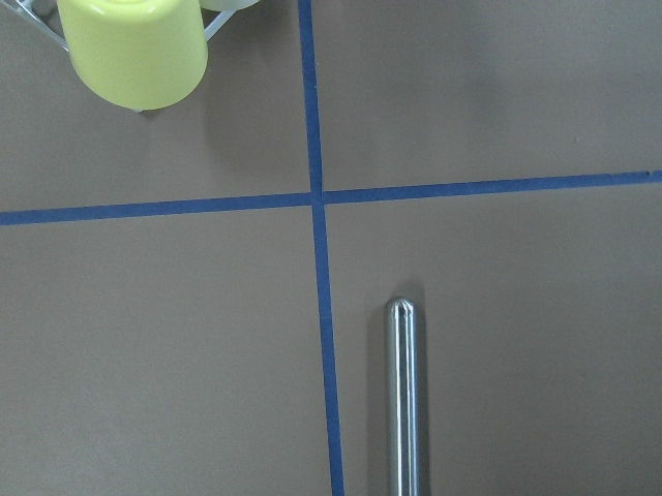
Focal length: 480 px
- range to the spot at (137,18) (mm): 226
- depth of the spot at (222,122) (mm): 362
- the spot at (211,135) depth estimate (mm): 362
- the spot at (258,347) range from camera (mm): 375
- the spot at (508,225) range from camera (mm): 381
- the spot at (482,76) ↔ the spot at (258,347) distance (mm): 273
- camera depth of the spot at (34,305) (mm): 363
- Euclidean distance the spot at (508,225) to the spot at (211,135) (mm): 240
